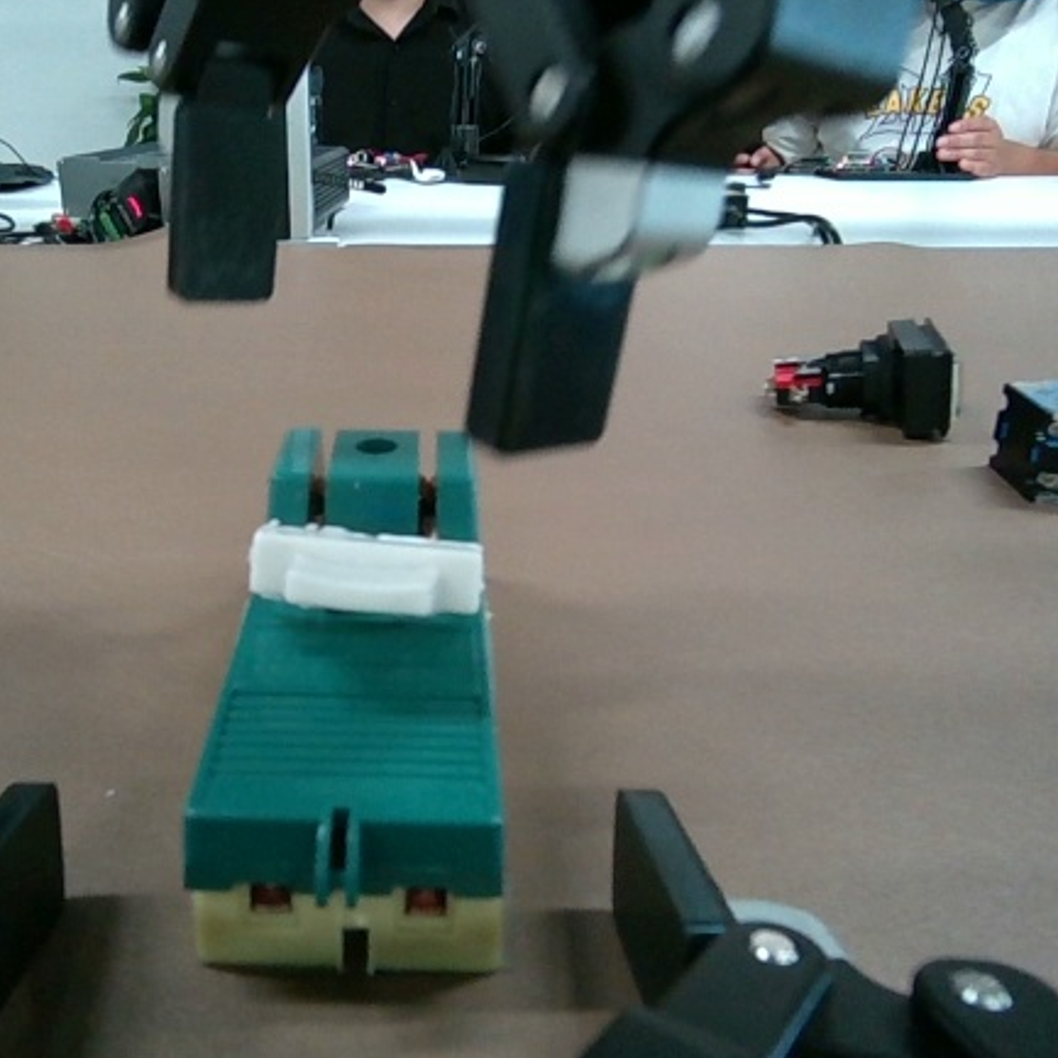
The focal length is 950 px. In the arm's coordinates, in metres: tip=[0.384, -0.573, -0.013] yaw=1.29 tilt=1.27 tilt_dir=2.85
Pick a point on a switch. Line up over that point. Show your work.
Switch: at (345, 746)
Going straight down, the gripper lands at: (341, 845)
Error right in the image ≈ 0.002 m
Error up in the image ≈ -0.016 m (measured in the arm's xy plane; from this camera angle, the point appears above the landing spot)
Image right, in the arm's axes = (cos(yaw), sin(yaw)) = (cos(1.29), sin(1.29)) = (0.277, 0.961)
Image up, in the arm's axes = (-sin(yaw), cos(yaw)) = (-0.961, 0.277)
Move = error right × image right + error up × image up = 0.002 × (0.277, 0.961) + (-0.016) × (-0.961, 0.277) = (0.016, -0.003) m
New position = tip + move = (0.384, -0.573) + (0.016, -0.003) = (0.400, -0.576) m
Length of the move = √(0.016² + (-0.003)²) = 0.016 m
Lined up to begin with (within 0.02 m)? 0.016 < 0.02, so yes
